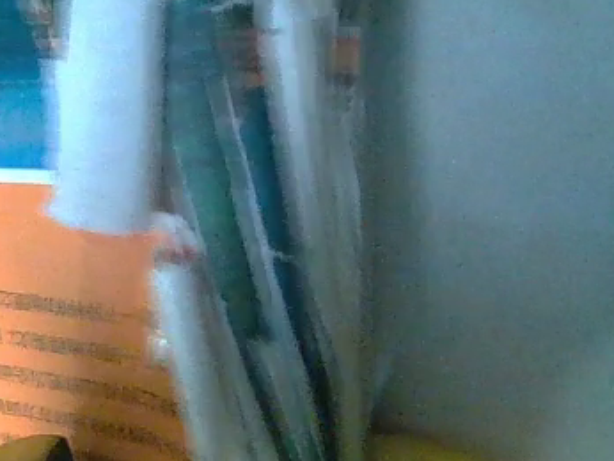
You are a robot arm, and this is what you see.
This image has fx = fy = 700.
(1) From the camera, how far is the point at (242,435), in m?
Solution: 0.083
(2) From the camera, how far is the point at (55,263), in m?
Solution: 0.087
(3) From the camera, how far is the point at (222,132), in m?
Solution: 0.075
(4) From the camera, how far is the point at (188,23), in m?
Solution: 0.073
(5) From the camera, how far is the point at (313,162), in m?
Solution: 0.076
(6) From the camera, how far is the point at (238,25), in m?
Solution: 0.072
